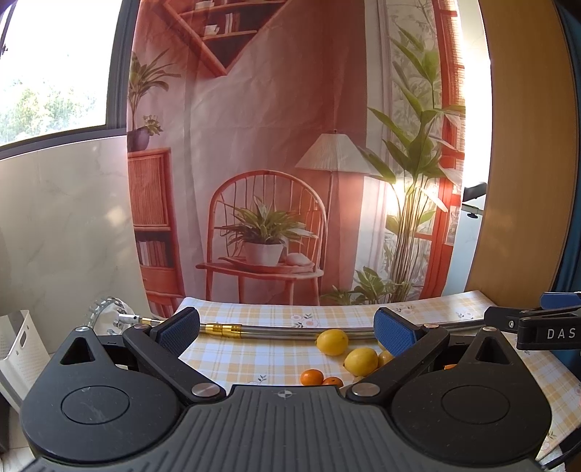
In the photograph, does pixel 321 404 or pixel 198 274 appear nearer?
pixel 321 404

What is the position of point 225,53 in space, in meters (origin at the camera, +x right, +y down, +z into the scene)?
(-0.199, -0.640, 0.722)

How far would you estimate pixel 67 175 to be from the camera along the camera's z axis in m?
0.866

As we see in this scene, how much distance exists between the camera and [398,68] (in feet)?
2.298

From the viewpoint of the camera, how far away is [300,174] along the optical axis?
853 millimetres

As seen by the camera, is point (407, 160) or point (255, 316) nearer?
point (255, 316)

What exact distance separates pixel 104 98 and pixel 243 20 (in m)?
0.818

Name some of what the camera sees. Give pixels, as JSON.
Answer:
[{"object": "white perforated bin", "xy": [22, 349]}]

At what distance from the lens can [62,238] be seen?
2.986 ft

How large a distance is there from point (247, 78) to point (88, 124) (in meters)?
0.907

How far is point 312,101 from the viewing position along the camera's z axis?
769 millimetres

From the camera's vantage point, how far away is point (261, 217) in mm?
913

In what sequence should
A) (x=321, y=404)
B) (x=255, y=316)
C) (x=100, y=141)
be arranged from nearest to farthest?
1. (x=321, y=404)
2. (x=255, y=316)
3. (x=100, y=141)

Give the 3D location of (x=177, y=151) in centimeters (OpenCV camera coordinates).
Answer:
(-37.1, -32.5, 84.4)

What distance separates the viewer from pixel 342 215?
0.895 metres

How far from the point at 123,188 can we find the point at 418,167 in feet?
3.984

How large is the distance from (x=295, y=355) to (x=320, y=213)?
51.5 cm

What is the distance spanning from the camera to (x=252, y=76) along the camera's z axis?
0.750m
